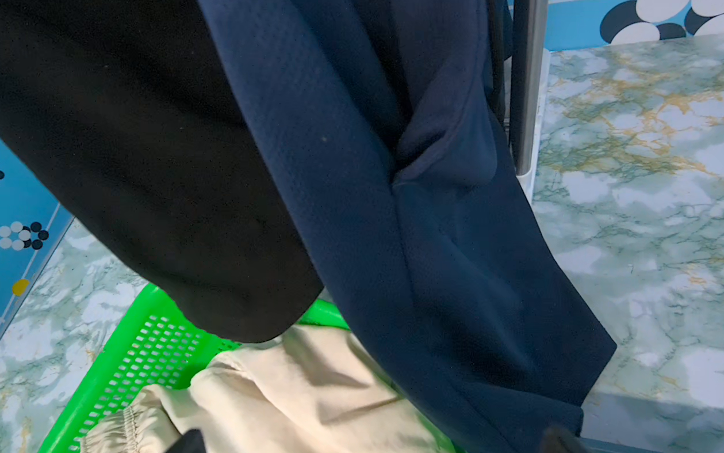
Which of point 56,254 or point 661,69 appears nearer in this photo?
point 661,69

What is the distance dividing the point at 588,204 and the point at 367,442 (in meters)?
0.332

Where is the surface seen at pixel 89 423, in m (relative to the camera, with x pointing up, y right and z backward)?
(-0.177, -0.262, -0.368)

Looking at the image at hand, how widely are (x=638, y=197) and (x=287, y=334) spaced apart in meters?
0.386

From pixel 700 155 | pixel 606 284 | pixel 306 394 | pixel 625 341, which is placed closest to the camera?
pixel 306 394

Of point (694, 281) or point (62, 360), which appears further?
point (62, 360)

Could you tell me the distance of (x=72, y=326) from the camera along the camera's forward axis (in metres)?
0.548

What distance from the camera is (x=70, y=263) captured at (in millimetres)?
616

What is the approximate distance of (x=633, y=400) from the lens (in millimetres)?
326

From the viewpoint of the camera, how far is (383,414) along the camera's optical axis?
0.285m

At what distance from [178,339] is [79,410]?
104mm

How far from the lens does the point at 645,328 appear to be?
350 millimetres

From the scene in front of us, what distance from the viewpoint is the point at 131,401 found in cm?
40.0

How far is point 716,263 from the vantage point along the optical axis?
0.361 meters

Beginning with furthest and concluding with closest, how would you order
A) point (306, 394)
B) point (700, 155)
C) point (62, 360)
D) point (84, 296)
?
point (84, 296)
point (62, 360)
point (700, 155)
point (306, 394)

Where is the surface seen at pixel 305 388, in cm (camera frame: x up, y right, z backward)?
(-11.6, -4.3, -29.5)

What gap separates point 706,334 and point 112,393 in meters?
0.556

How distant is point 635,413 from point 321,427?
0.860 ft

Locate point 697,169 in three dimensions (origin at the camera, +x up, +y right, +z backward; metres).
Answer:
(0.056, 0.357, -0.410)

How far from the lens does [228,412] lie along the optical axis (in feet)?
1.038

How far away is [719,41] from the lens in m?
0.479

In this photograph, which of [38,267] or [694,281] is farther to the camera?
[38,267]
